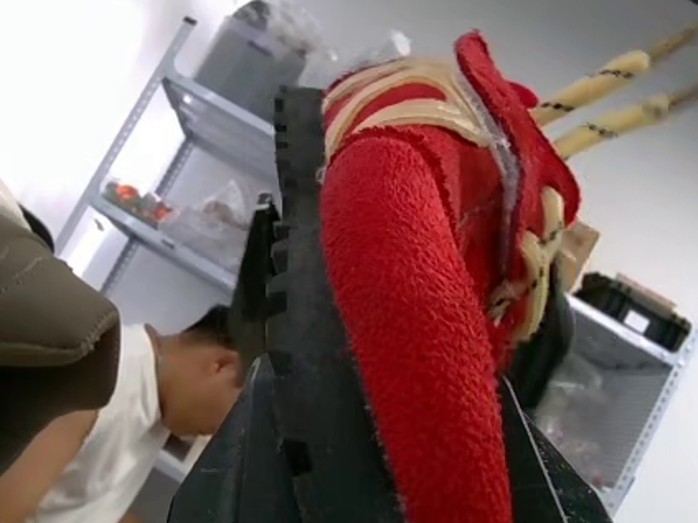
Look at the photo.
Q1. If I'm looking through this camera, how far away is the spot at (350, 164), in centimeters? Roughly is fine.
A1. I'd say 8 centimeters.

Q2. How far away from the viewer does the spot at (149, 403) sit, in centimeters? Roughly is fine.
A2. Estimated at 100 centimeters.

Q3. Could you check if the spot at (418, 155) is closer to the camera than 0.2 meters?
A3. yep

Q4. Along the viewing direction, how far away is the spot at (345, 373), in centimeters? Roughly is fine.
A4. Maybe 7 centimeters.

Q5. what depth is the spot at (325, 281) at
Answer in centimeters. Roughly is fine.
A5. Roughly 8 centimeters from the viewpoint.

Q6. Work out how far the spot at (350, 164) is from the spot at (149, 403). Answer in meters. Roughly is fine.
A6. Estimated: 1.00 meters.

